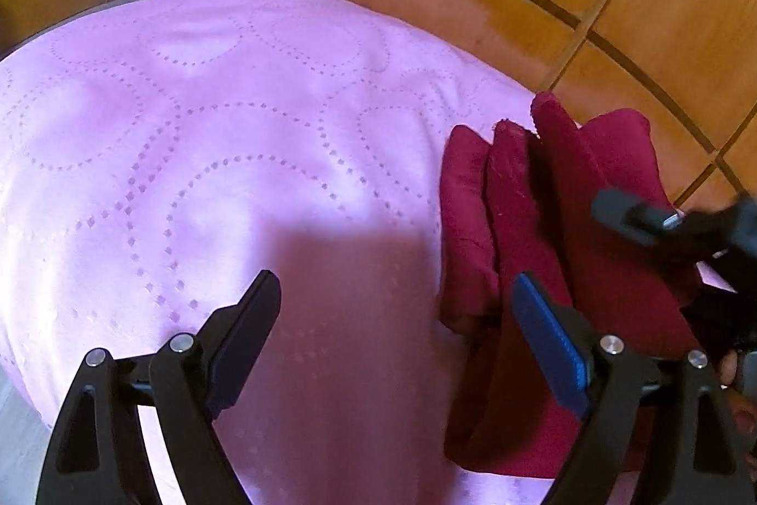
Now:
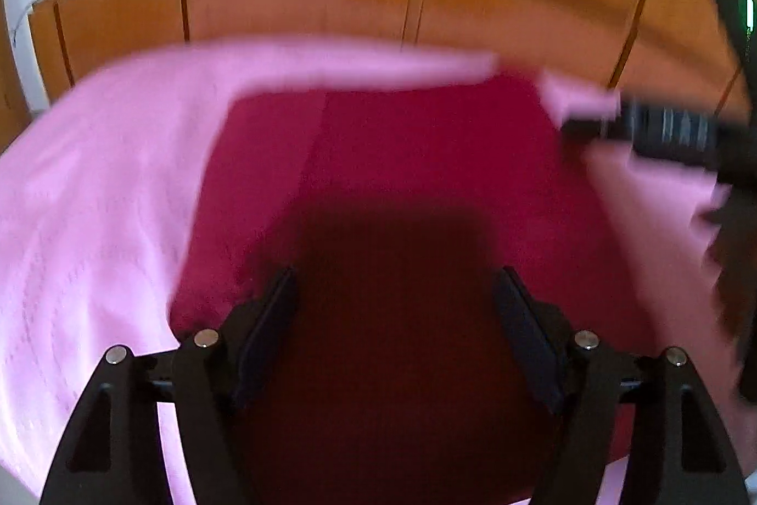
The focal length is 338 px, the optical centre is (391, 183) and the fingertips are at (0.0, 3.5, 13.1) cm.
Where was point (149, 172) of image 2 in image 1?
[330, 103]
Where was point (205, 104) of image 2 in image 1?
[380, 63]
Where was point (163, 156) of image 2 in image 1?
[346, 94]
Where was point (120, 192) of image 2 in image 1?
[287, 106]
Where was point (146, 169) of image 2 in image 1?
[323, 98]
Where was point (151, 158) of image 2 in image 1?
[328, 90]
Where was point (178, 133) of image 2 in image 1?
[360, 79]
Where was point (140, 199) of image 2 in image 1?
[322, 126]
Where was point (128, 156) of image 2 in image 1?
[298, 74]
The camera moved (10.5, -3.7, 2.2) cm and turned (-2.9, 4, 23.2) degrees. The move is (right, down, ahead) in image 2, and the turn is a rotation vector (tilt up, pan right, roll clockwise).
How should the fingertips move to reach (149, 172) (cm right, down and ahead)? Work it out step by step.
Same point in image 1: (330, 103)
Lens distortion: too large to triangulate
Estimated depth ~ 22.2 cm
Right of the camera ~ -19.6 cm
Down from the camera ~ -0.9 cm
Offset = (right, down, depth) - fingertips = (-19.6, -0.9, 22.2) - (0.0, 3.5, 13.1) = (-19.6, -4.4, 9.1) cm
Between the fingers? no
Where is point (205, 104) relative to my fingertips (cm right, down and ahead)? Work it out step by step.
Same point in image 1: (380, 63)
Lens distortion: too large to triangulate
Estimated depth ~ 29.0 cm
Right of the camera ~ -18.3 cm
Down from the camera ~ -7.9 cm
Offset = (right, down, depth) - fingertips = (-18.3, -7.9, 29.0) - (0.0, 3.5, 13.1) = (-18.3, -11.4, 15.9) cm
Between the fingers? no
